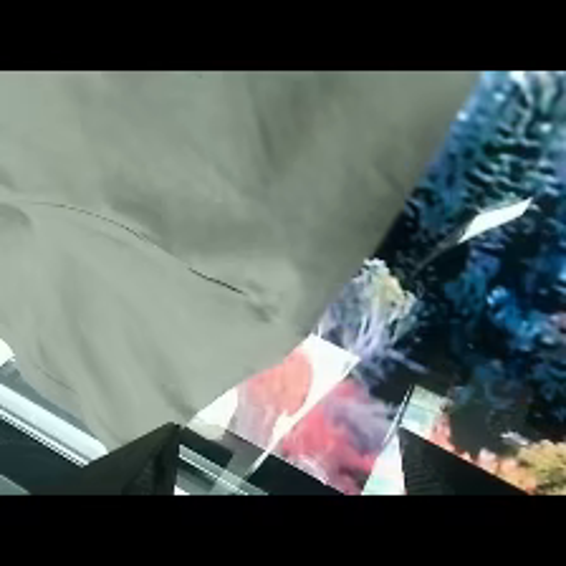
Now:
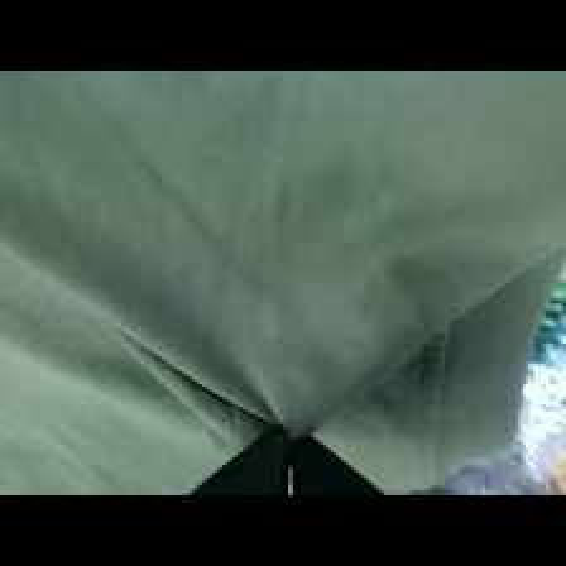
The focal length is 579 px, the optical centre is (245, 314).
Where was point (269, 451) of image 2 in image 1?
on the gripper
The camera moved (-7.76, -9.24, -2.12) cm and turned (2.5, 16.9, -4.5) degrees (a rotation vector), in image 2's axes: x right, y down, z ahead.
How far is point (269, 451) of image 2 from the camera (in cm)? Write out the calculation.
Same point in image 1: it moves with the camera, so can't triangulate
Depth: about 13.1 cm
